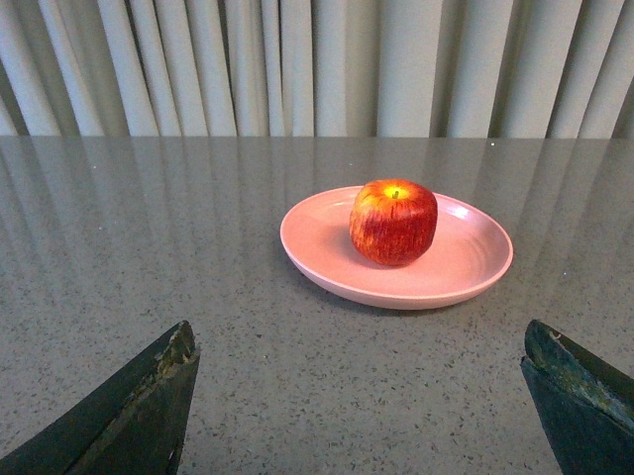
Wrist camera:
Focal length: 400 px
Would a move to the left bring the gripper in line with the apple? (yes/no)
No
Which way should the end effector shift to line up with the plate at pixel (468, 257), left or right?
Right
how far in front of the tool tip is the plate, along the approach
Use cm.
Roughly 21.2 cm
From where this photo was taken, how far away is the apple? Use cm.
Roughly 29.5 cm
